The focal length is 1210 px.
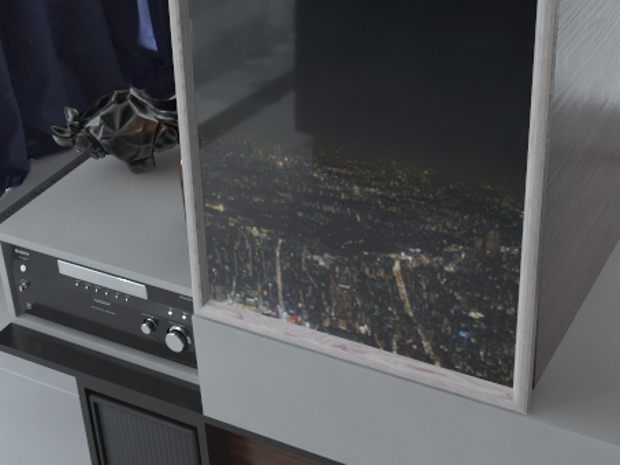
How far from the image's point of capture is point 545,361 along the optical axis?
5.27 ft

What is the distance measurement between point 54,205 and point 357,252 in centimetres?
68

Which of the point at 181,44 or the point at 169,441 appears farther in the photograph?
the point at 169,441

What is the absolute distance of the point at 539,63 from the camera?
1.31 meters

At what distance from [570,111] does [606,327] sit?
1.23ft

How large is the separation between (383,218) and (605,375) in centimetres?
37

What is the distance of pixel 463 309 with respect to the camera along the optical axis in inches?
60.0

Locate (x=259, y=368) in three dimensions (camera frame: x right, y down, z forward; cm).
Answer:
(-7, 19, 174)

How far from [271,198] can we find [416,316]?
0.80 ft

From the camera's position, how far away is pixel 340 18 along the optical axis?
1414 mm

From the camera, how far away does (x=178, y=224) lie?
1.96 metres

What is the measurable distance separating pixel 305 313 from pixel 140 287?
343 mm

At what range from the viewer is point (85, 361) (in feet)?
6.48

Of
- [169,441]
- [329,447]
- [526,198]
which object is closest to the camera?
[526,198]

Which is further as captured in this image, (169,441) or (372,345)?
(169,441)

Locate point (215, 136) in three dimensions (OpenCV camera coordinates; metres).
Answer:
(-0.12, -0.13, 1.59)

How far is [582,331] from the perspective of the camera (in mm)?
1679

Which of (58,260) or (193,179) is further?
(58,260)

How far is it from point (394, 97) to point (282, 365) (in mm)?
468

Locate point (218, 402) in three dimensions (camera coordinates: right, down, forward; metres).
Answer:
(-0.14, 0.25, 1.82)

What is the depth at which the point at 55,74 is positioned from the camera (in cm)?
312

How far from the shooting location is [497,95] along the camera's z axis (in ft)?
4.47

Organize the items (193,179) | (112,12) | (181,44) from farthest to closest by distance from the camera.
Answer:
(112,12) → (193,179) → (181,44)
